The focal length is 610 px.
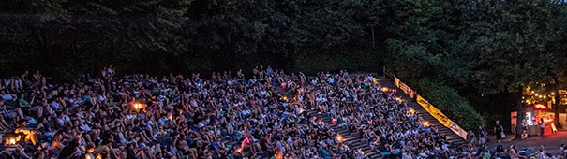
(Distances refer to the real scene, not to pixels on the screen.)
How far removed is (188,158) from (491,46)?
20.8m

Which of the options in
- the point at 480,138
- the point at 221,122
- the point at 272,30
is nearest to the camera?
the point at 221,122

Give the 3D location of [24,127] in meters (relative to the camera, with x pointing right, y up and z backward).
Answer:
(-6.06, -1.16, -15.33)

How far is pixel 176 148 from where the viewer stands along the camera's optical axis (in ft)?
53.9

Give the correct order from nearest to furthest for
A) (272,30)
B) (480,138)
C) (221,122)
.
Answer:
(221,122) → (480,138) → (272,30)

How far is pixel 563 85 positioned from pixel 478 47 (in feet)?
18.5

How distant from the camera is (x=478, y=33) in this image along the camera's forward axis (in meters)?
33.1

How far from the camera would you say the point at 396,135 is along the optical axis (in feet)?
81.0

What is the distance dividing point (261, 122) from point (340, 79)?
31.3 ft

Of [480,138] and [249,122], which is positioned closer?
[249,122]

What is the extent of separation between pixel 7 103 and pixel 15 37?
155 inches

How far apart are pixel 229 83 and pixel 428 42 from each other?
13.4m

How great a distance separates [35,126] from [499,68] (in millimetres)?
23449

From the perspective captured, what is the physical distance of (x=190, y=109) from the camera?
70.8 feet

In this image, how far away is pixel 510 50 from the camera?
30.8 metres

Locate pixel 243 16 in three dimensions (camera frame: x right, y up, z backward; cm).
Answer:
(-191, 313, -3084)

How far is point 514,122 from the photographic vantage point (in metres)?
32.8

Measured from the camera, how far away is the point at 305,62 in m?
35.6

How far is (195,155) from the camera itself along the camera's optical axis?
16.2m

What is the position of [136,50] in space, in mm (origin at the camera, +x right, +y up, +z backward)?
(-6159, 1239, -27024)

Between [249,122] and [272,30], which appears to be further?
[272,30]

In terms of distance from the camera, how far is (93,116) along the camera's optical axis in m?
17.3

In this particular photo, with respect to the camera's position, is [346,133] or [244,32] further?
[244,32]
